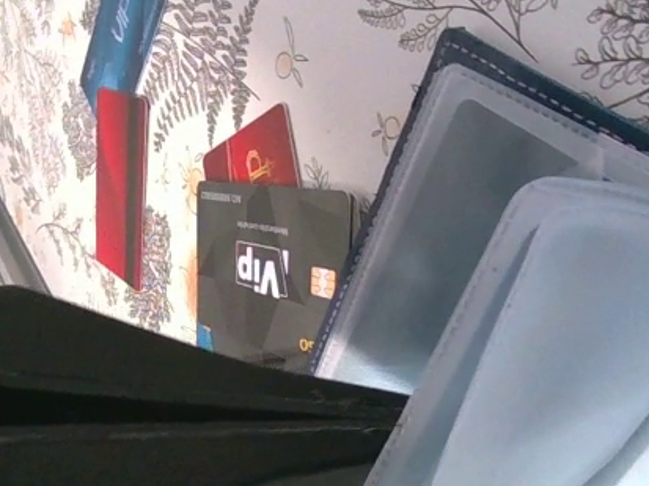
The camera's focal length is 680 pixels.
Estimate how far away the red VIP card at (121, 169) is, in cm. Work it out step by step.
Real size ≈ 8.3 cm
Endpoints: (119, 275), (123, 93)
Size in the image = √((123 − 119)² + (275 − 93)²) = 182 px
Distance = focal length × real size / size in the image = 680 × 8.3 / 182 = 31.0 cm
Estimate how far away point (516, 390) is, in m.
0.093
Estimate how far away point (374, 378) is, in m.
0.168
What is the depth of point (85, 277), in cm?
36.5
